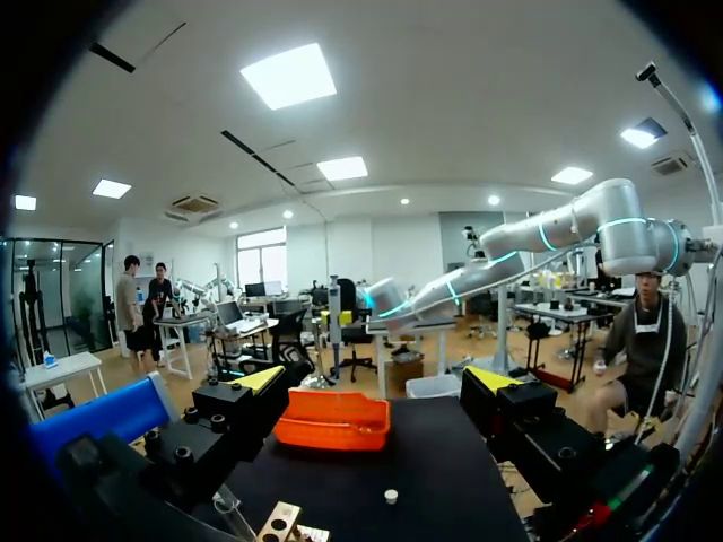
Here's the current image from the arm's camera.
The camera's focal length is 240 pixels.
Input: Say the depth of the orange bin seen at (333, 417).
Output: 58 centimetres
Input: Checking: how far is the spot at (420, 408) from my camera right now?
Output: 63 centimetres
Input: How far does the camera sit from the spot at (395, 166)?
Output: 308 centimetres
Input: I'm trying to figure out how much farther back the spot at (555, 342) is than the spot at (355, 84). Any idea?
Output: 144 centimetres
